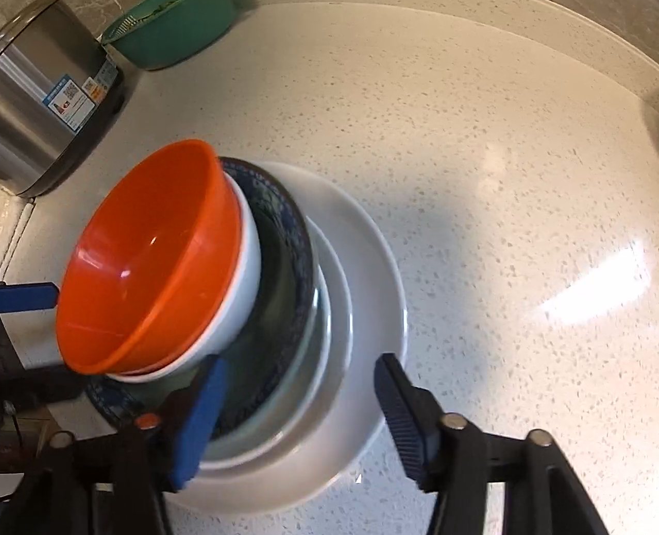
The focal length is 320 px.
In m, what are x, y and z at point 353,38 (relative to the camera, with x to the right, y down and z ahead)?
(0.032, -0.246, 0.275)

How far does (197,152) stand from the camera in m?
0.121

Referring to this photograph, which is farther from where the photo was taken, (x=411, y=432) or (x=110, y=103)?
(x=110, y=103)

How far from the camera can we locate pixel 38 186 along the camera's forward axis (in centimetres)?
27.1

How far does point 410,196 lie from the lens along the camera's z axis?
0.203m

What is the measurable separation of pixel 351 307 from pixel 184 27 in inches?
15.53

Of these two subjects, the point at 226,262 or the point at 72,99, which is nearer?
the point at 226,262

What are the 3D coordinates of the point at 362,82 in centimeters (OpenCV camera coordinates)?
(3.3, -16.5, 24.8)

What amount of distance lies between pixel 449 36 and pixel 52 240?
0.509 m

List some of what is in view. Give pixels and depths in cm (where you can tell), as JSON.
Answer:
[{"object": "speckled white counter", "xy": [478, 154], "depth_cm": 20.5}, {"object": "green colander", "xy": [174, 20], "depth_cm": 26.2}, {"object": "dark blue-green plate", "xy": [292, 242], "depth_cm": 12.9}, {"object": "orange bowl", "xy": [143, 273], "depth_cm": 14.6}, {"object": "white bowl", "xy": [249, 268]}, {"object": "steel pot", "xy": [24, 103]}]

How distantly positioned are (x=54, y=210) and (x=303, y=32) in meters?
0.381

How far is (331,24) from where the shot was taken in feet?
0.962

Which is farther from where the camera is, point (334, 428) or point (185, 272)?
point (334, 428)

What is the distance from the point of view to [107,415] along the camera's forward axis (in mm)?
114

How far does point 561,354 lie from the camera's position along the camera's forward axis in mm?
151

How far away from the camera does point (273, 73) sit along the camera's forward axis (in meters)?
0.276

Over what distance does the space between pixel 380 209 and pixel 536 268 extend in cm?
11.1

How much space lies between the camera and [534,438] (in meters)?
0.065
